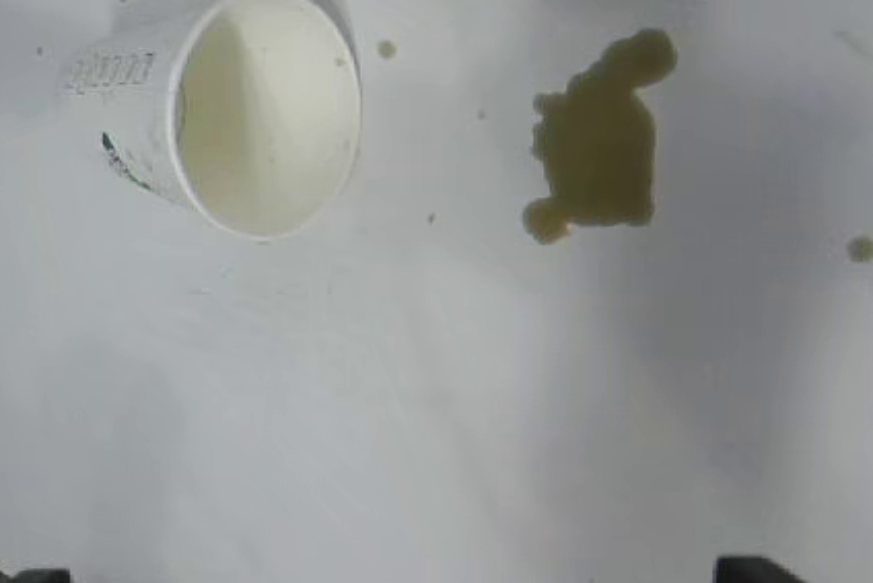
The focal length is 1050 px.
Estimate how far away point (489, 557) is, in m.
0.38
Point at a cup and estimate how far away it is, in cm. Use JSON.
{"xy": [223, 106], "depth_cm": 44.8}
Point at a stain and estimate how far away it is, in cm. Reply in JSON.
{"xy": [594, 141], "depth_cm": 34.0}
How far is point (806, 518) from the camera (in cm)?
30.9
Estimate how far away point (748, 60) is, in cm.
30.4
